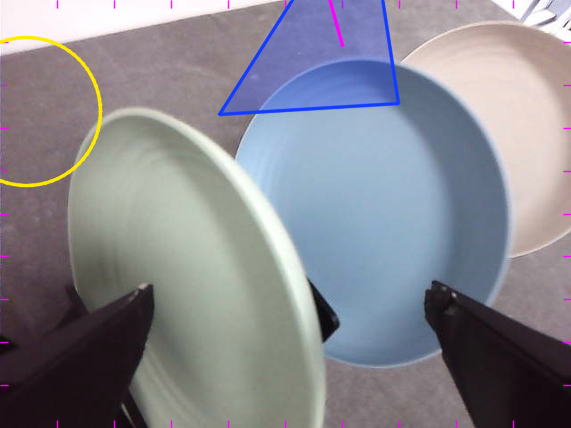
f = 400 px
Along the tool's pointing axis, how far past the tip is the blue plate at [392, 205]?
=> 14 cm
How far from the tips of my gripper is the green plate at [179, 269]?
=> 10 cm
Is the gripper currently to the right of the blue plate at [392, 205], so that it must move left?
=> no
